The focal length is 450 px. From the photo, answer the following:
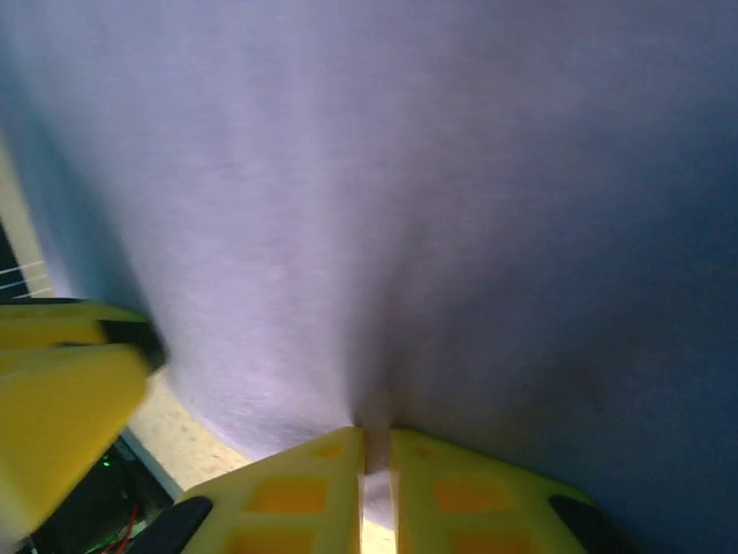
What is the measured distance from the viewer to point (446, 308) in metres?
0.067

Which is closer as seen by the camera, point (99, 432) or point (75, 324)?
point (99, 432)

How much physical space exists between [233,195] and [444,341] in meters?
0.054

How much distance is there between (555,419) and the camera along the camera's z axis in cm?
6.3

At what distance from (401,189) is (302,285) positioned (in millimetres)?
32

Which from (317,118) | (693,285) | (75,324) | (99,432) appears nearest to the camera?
(693,285)

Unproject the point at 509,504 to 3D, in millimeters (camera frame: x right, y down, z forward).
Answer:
(19, 31, 63)

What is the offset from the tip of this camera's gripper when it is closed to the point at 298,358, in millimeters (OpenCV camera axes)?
(-17, -18, 6)

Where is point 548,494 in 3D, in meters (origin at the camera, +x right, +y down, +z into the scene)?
(0.025, 0.030, 0.063)

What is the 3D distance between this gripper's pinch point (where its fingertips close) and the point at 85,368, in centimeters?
7.0

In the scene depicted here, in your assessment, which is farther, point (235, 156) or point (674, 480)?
point (235, 156)

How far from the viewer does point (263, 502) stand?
70 mm

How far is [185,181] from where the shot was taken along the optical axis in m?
0.108

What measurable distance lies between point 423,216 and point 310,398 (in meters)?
0.056

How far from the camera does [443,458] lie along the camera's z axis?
0.075 meters

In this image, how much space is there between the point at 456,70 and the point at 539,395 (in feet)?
0.146

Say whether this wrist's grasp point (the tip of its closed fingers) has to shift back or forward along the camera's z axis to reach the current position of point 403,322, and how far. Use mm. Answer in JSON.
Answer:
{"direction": "back", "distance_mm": 19}

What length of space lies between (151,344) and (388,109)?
0.372ft

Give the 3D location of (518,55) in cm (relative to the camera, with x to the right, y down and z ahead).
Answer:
(1.6, -2.4, 4.8)

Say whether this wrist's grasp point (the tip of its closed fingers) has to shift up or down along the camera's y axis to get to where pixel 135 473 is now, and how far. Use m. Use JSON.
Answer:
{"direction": "down", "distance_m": 0.123}

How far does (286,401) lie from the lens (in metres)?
0.109

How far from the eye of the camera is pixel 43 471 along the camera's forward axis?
9.5cm

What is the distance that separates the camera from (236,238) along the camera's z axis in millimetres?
98

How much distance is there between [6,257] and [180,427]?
0.465m

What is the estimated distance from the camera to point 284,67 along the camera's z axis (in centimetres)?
7.1

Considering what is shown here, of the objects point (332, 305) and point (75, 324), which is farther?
point (75, 324)

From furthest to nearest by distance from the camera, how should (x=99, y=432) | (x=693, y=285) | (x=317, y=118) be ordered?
1. (x=99, y=432)
2. (x=317, y=118)
3. (x=693, y=285)
